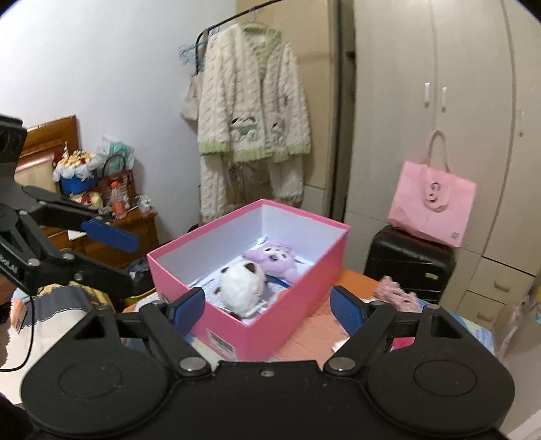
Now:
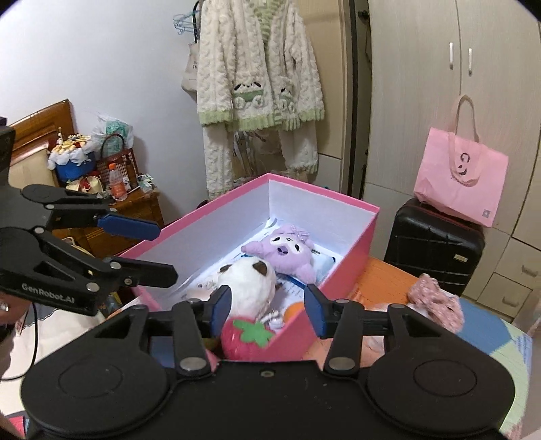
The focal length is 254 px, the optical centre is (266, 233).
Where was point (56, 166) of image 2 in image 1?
[61, 179]
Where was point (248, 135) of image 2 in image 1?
[239, 165]
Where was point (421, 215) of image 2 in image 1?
[395, 239]
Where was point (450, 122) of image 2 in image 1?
[423, 155]
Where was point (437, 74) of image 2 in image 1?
[413, 112]
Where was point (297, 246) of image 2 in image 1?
[283, 255]
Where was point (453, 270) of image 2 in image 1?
[426, 287]
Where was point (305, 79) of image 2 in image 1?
[295, 116]
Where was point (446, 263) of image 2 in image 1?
[419, 281]
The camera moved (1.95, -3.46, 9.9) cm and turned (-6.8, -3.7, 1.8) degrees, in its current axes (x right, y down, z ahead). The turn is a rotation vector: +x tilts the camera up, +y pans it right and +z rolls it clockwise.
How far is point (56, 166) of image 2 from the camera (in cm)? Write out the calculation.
In image 1: (61, 179)
Lens distortion: too large to triangulate
Depth by eye ~ 83.3 cm
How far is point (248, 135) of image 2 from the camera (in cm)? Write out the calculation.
In image 1: (239, 165)
Lens distortion: too large to triangulate
Depth by eye ~ 145.1 cm
